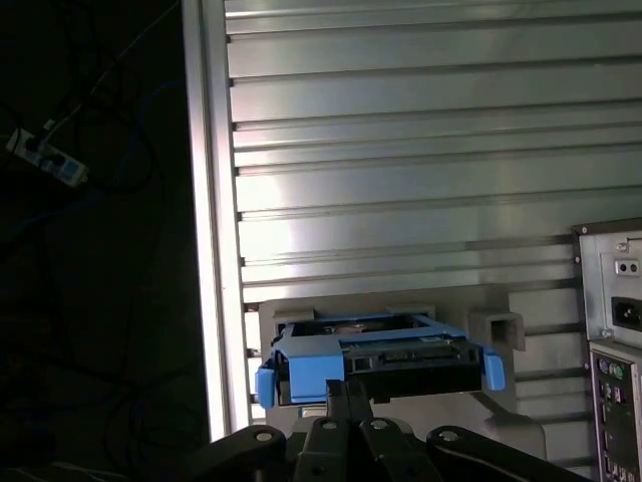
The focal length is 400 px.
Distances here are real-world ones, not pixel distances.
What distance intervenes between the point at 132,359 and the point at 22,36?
99.5 centimetres

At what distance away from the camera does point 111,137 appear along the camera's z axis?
1.16m

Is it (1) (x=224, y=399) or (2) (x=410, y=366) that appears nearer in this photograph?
(2) (x=410, y=366)

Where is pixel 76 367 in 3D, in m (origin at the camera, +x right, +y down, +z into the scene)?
(-0.708, 0.350, 1.137)

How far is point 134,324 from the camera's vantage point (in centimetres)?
114.8

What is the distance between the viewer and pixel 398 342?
21.2 centimetres

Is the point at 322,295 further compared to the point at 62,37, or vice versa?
the point at 62,37

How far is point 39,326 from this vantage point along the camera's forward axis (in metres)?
1.13

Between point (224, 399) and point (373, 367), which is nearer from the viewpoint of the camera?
point (373, 367)

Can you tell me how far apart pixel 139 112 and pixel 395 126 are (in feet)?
3.44

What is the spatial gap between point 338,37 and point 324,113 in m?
0.07

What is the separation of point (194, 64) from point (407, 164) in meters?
0.21

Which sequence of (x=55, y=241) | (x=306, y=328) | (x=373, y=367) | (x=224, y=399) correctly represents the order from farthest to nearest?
(x=55, y=241)
(x=224, y=399)
(x=306, y=328)
(x=373, y=367)

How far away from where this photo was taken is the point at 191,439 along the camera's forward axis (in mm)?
1160

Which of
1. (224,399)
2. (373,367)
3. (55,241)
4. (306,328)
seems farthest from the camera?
(55,241)

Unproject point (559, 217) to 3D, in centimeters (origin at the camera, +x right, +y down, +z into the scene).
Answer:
(21.5, -2.6, 35.5)

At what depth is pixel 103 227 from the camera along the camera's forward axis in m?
1.15

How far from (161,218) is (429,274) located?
0.99 m

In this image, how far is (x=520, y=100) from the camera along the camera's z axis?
1.170 feet

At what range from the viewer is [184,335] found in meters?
1.15

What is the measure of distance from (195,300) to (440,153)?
96.2 cm

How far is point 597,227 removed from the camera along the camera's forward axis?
32.1cm

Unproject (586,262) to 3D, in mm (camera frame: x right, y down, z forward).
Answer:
(232, 14, 344)
